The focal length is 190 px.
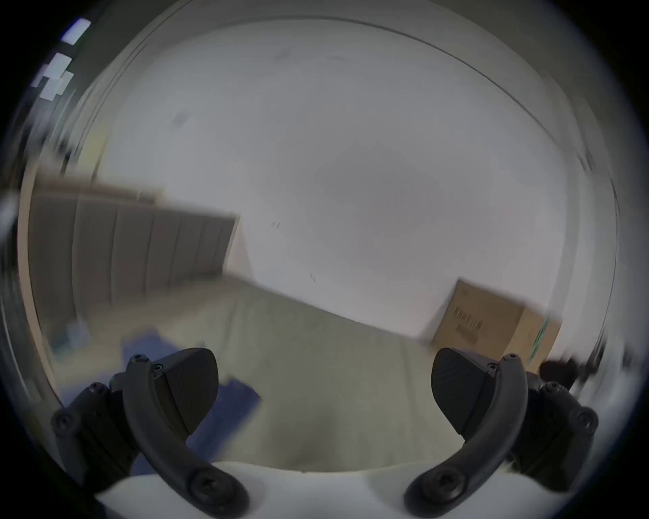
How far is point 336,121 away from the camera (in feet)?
3.424

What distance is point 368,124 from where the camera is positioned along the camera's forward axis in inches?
40.55

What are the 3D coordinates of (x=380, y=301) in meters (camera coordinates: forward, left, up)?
(1.152, -0.347, -0.255)

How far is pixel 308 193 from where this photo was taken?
1.113 m

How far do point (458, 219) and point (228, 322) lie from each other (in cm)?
141.0

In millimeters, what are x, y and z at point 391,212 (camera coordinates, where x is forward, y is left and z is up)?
(1091, -399, 287)

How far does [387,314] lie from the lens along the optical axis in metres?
1.157

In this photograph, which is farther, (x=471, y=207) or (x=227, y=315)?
(x=471, y=207)

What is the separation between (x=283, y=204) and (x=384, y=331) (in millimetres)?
987

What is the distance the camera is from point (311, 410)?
396 millimetres

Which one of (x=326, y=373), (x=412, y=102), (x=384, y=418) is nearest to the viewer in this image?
(x=384, y=418)

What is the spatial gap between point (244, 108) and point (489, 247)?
2.071 m

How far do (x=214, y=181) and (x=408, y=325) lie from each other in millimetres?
1657

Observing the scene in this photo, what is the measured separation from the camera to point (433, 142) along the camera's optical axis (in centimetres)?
100.5

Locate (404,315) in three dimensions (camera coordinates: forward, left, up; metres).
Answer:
(1.151, -0.517, -0.361)

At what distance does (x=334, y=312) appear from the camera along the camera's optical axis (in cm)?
118.2

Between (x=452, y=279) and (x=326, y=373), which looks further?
(x=452, y=279)

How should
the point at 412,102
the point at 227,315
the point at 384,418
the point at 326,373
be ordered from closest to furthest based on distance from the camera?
the point at 384,418 → the point at 326,373 → the point at 227,315 → the point at 412,102

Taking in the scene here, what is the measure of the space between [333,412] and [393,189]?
113.8 centimetres

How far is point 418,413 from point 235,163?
1614mm

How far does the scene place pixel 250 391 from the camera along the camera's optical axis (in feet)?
1.302

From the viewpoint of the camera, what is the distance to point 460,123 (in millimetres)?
957

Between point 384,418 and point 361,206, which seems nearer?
point 384,418
